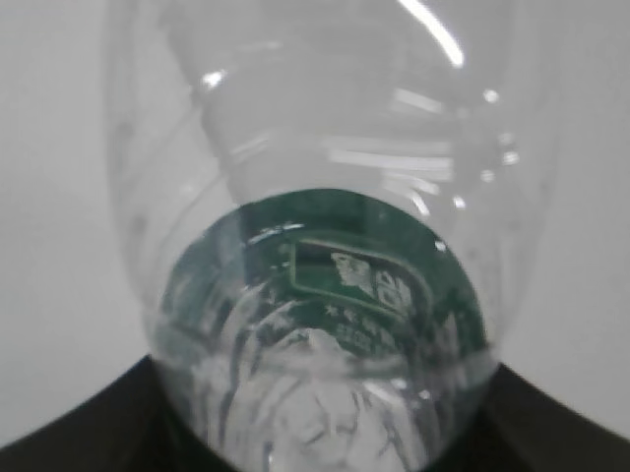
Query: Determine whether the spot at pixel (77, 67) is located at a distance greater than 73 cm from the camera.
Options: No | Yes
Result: No
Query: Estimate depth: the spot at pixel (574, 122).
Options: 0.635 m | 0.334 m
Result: 0.334 m
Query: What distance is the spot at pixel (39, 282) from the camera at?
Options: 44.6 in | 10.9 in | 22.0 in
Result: 10.9 in
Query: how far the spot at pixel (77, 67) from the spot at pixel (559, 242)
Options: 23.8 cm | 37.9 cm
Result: 37.9 cm
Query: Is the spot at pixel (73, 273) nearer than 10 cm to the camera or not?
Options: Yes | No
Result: No
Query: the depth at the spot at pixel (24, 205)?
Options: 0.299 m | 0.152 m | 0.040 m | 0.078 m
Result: 0.299 m
